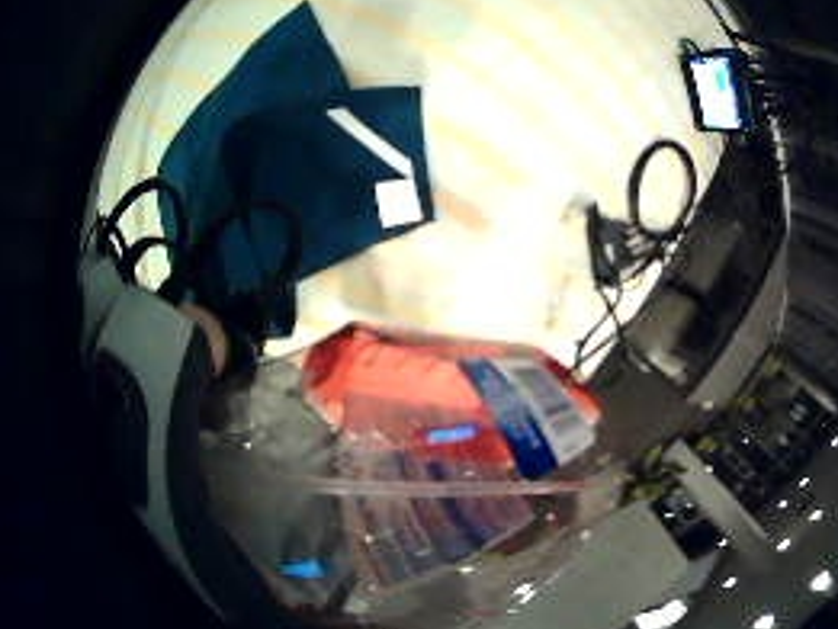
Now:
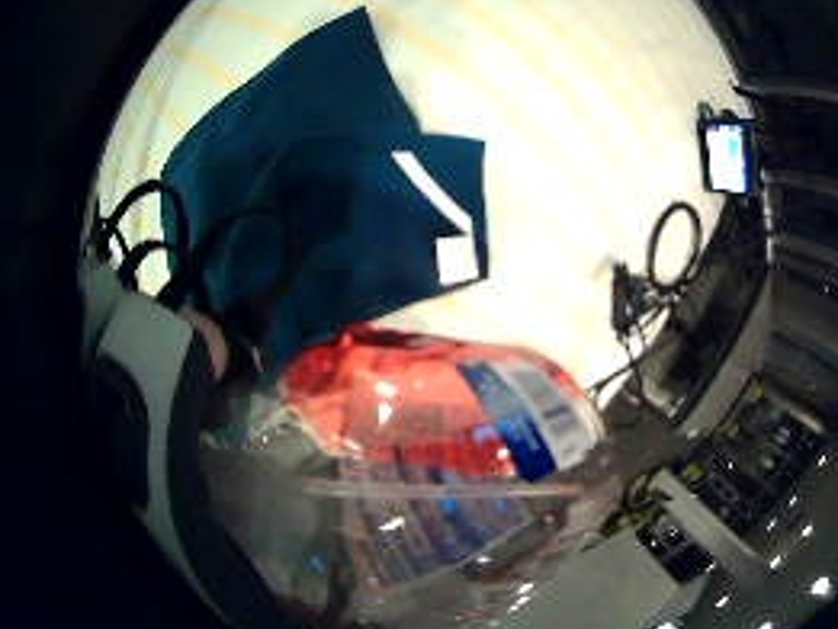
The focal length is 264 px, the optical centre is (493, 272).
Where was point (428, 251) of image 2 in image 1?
[369, 198]
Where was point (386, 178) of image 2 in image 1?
[325, 134]
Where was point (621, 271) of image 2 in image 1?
[595, 213]
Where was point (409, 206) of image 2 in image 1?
[348, 158]
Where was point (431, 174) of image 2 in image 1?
[368, 125]
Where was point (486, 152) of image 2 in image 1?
[424, 98]
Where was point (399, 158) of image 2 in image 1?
[335, 115]
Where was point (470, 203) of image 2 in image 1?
[408, 147]
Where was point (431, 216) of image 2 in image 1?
[370, 164]
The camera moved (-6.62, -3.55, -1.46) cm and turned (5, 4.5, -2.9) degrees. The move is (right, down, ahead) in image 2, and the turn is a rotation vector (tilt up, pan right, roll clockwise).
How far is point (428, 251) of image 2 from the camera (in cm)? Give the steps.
In image 1: (369, 198)
Lens distortion: too large to triangulate
Estimated depth: about 22.4 cm
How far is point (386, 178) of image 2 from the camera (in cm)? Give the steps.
In image 1: (325, 134)
Lens distortion: too large to triangulate
Estimated depth: about 19.9 cm
